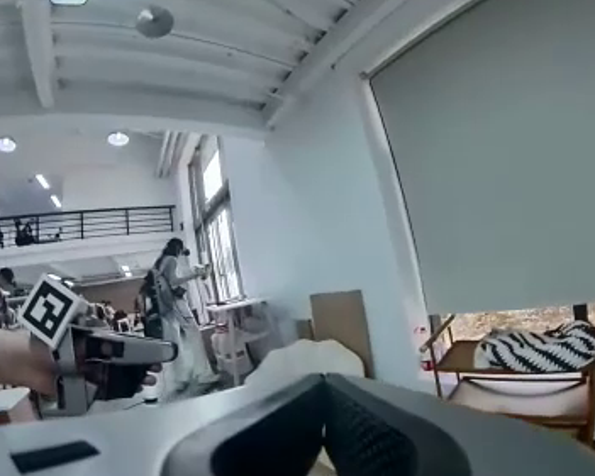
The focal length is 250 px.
estimated depth of the spot at pixel column 226, row 53: 1.71 m
estimated depth of the spot at pixel column 292, row 51: 1.80 m
estimated depth of the spot at pixel column 421, row 112: 1.41 m
estimated depth of the spot at pixel column 378, row 275: 1.60 m
estimated depth of the spot at pixel column 482, row 88: 1.07 m
estimated depth of the spot at pixel column 446, row 100: 1.26 m
distance from the spot at pixel column 446, row 100 to the spot at pixel column 421, row 112: 0.18 m
camera-to-spot at pixel column 509, row 380 distance: 0.89 m
